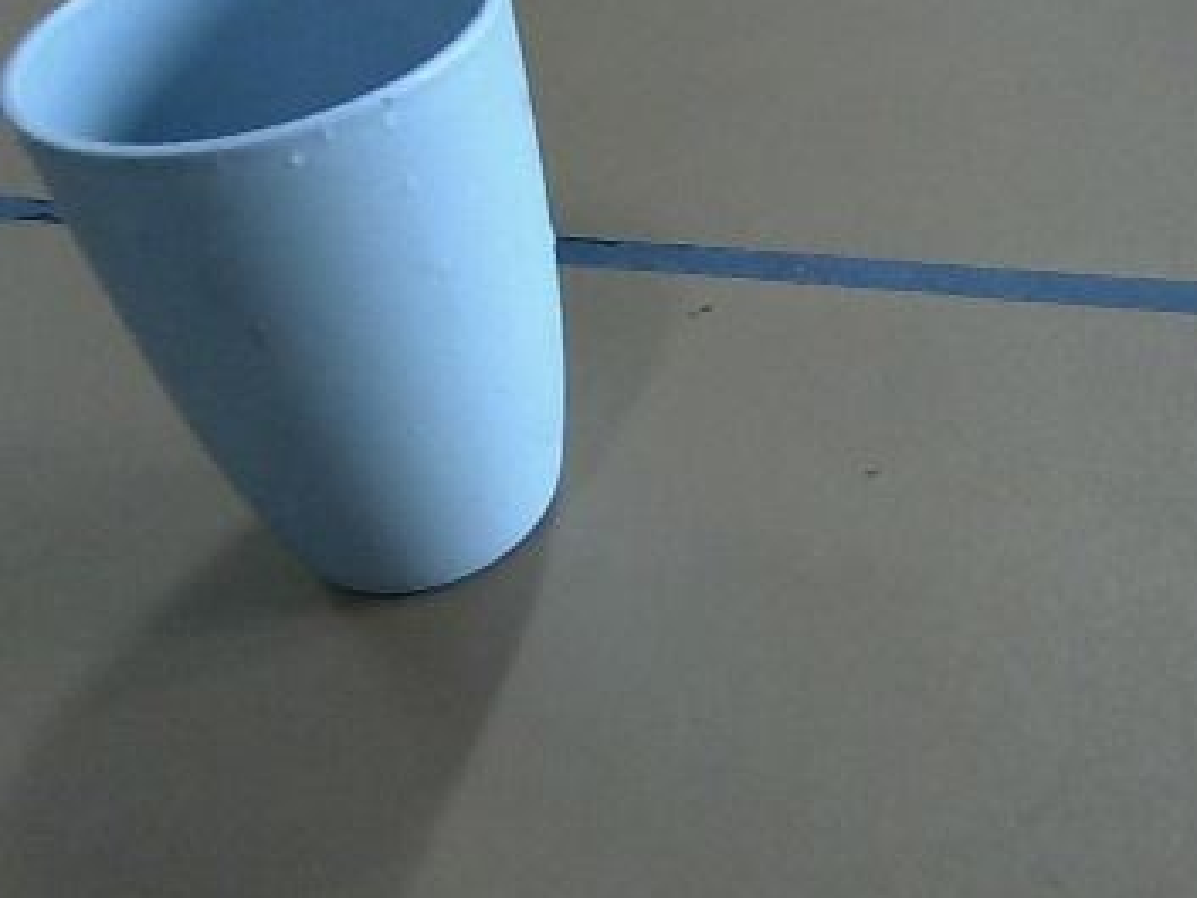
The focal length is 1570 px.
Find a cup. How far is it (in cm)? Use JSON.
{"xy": [388, 303], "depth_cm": 24.0}
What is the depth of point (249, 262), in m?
0.230
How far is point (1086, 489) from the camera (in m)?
0.292
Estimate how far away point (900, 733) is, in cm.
25.5
